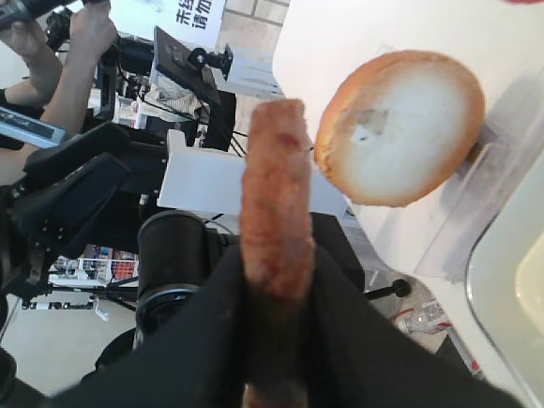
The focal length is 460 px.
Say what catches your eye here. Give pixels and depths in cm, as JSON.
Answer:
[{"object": "patty", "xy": [276, 215], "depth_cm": 9.6}]

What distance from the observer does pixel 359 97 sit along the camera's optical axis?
235mm

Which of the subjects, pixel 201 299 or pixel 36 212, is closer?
pixel 201 299

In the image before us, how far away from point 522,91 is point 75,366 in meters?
3.816

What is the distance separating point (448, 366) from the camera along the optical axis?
0.067 meters

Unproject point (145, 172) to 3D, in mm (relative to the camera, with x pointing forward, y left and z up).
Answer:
(895, 246, 63)

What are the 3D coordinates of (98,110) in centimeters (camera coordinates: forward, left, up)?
(152.0, 57.4, 31.2)

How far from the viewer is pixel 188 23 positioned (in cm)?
270.9

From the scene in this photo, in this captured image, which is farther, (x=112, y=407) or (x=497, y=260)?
(x=497, y=260)

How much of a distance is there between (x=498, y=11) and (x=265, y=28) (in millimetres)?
2825

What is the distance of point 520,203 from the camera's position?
224 millimetres

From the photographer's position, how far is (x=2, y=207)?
0.329 meters

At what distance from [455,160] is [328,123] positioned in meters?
0.088

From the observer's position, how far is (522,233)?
0.765 ft

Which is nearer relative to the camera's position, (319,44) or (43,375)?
(319,44)

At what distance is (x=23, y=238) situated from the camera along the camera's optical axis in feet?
1.044

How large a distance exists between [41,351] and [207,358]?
3882 millimetres

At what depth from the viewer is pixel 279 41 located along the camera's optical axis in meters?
0.638
